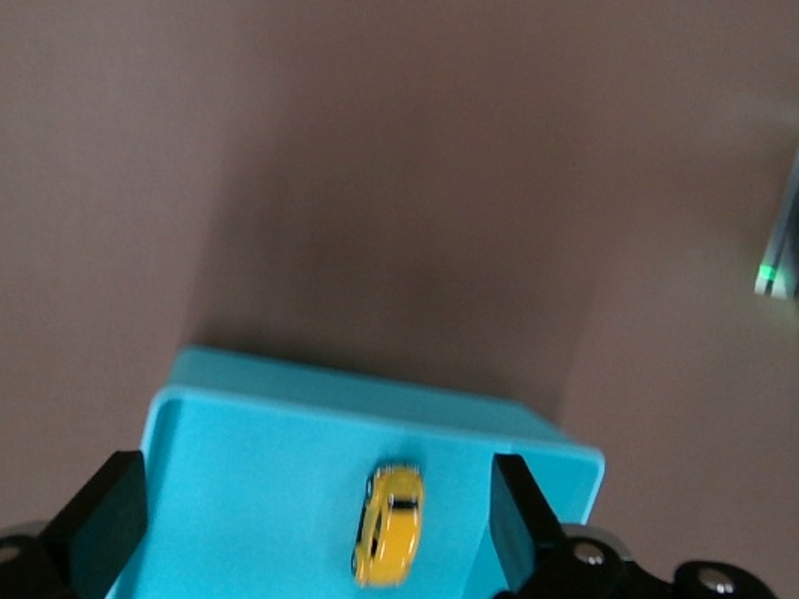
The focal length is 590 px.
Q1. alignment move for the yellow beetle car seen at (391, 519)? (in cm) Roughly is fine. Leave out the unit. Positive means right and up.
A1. (4, -18)

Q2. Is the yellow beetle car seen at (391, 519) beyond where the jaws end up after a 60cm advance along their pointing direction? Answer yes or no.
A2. no

